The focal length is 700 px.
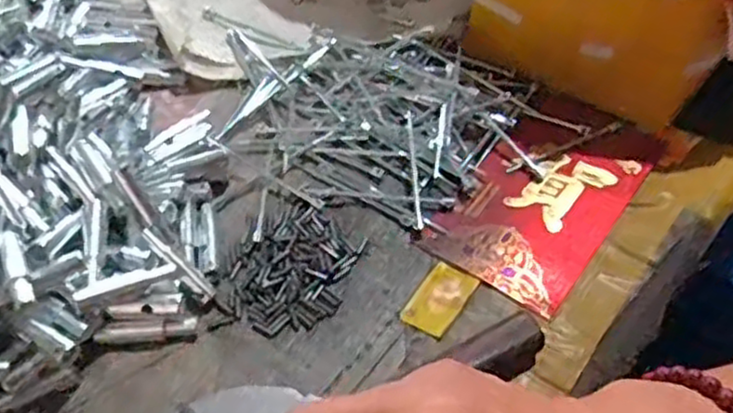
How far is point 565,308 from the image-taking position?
37.2 cm

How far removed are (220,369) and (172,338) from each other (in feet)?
0.102

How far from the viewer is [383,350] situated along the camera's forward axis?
35.3cm

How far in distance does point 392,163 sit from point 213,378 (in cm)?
17.2

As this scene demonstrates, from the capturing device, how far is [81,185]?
0.378 meters

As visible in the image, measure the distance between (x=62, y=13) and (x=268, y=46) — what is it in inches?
5.80

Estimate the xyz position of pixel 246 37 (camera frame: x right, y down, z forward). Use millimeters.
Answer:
(-87, -122, 511)

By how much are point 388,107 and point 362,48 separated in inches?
1.98

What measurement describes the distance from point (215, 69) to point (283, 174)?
106 millimetres

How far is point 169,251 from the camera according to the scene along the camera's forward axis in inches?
14.58

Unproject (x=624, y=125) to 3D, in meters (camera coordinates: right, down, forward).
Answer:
(0.166, -0.052, 0.453)

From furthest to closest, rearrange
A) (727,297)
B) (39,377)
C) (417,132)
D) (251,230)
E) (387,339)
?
(727,297) > (417,132) > (251,230) > (387,339) > (39,377)

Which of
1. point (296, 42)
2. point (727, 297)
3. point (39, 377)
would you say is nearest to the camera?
point (39, 377)

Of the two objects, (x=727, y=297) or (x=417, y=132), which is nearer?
(x=417, y=132)

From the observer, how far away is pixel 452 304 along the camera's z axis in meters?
0.370

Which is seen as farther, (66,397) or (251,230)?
(251,230)

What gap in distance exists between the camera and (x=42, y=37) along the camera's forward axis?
1.465ft

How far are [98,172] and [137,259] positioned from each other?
60mm

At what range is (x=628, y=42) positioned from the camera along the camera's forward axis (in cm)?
43.3

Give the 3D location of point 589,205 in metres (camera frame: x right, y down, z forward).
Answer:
(0.133, -0.001, 0.421)

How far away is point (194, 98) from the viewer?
474 millimetres

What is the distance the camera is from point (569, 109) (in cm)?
48.9

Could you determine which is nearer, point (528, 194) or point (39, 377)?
point (39, 377)
